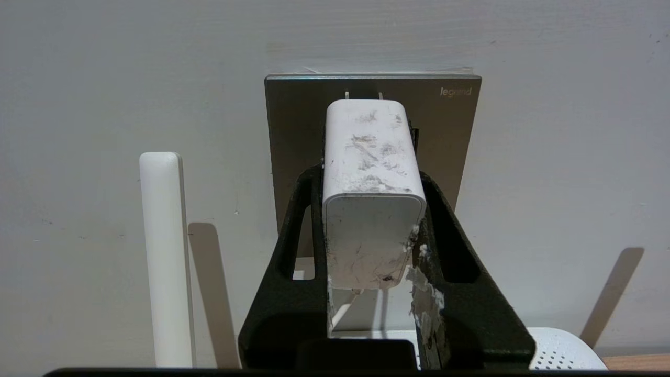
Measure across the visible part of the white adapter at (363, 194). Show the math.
True size ≈ 2.9 cm
Opposite edges: (323, 194), (423, 194)
Apparent size = 423 - 323 = 100 px
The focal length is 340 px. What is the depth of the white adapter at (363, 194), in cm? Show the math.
Depth = focal length · true size / apparent size = 340 · 2.9 / 100 = 9.9 cm
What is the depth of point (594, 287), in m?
0.20
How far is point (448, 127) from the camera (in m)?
0.14
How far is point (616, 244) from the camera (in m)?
0.19
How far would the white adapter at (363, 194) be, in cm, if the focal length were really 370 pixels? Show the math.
Depth = focal length · true size / apparent size = 370 · 2.9 / 100 = 10.7 cm
